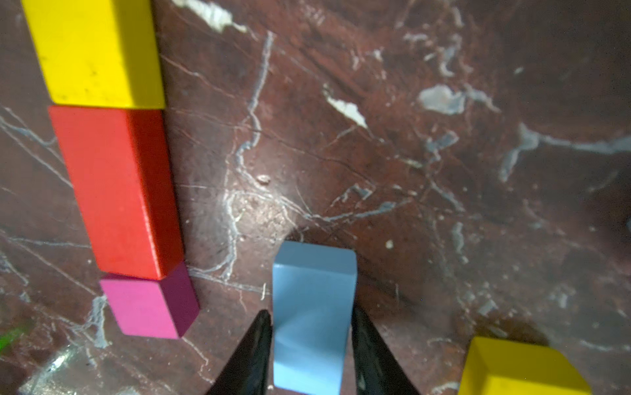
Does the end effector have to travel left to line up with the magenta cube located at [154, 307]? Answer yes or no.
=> yes
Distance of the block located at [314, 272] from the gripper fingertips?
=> about 33 millimetres
